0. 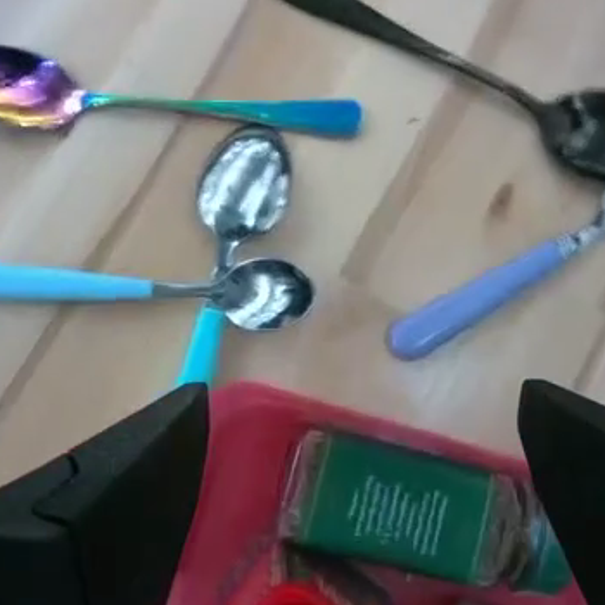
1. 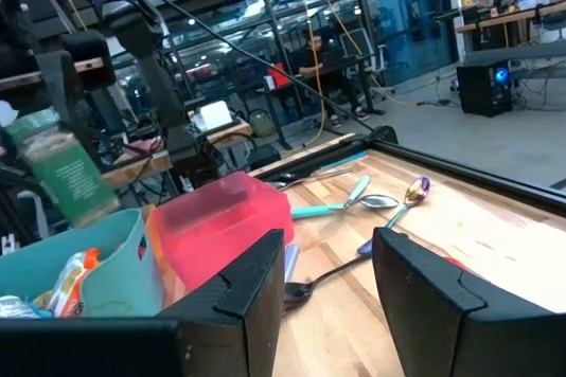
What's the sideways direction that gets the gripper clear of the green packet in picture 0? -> Left.
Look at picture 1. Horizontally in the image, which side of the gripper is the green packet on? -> Left.
